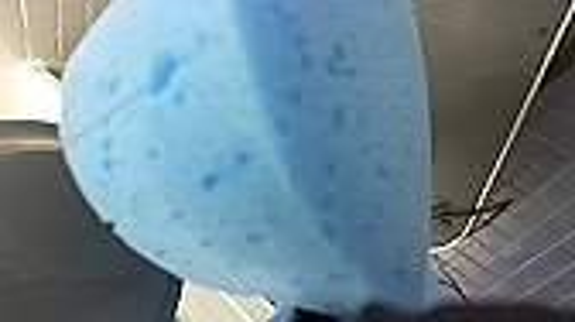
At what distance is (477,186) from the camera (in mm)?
395

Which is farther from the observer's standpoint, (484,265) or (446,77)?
(484,265)

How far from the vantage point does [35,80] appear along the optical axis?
2.642 ft

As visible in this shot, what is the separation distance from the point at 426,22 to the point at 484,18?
6.1 centimetres

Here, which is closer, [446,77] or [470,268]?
[446,77]

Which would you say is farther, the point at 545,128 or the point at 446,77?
the point at 545,128

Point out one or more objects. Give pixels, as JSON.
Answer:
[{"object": "sponge", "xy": [248, 155]}]

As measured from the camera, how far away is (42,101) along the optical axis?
2.749 feet

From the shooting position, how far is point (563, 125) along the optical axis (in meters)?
0.59

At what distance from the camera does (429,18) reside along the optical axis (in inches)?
14.50

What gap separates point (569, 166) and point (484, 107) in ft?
1.40

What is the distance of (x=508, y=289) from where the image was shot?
2.458 feet

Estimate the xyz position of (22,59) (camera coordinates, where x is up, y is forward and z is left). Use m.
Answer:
(0.270, 0.772, 0.670)

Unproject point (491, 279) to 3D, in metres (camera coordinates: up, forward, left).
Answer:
(-0.297, 0.762, -0.544)

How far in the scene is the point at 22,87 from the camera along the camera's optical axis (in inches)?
31.62

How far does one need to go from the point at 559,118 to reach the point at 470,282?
459mm

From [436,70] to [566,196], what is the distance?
1.684 ft

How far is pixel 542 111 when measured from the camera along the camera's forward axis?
598mm
